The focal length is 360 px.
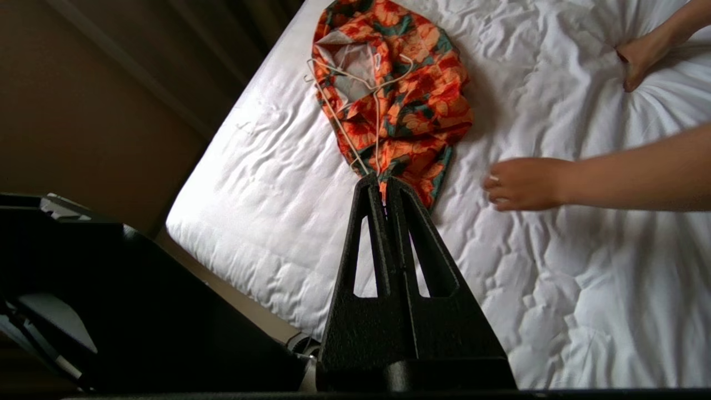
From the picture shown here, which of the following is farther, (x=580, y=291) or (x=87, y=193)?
(x=87, y=193)

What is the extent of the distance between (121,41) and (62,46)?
18.3 centimetres

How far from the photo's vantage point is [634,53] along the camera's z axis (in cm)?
67.2

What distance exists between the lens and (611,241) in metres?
0.562

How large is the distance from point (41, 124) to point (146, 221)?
0.576 metres

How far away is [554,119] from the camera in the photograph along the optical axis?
67.8cm

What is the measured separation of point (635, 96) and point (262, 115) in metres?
0.814

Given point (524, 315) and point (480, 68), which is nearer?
point (524, 315)

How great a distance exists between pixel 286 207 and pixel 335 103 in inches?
10.63

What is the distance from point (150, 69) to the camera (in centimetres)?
142.7

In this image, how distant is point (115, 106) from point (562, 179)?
157.3 centimetres

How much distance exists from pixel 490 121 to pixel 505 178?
0.258 metres

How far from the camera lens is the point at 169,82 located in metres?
1.503

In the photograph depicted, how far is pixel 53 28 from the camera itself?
1166 millimetres

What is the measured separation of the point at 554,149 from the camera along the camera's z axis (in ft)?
2.144

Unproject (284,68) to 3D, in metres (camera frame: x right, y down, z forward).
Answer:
(-0.200, -0.366, 0.983)

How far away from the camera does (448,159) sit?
2.327 feet

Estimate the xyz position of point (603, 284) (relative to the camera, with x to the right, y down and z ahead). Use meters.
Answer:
(0.384, 0.129, 0.544)

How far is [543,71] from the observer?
727mm

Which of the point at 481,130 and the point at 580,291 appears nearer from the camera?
the point at 580,291

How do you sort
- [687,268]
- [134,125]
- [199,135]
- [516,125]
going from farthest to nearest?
[199,135]
[134,125]
[516,125]
[687,268]

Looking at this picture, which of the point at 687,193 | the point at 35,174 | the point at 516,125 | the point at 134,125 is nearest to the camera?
the point at 687,193

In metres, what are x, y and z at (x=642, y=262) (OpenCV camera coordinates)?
(0.440, 0.095, 0.537)
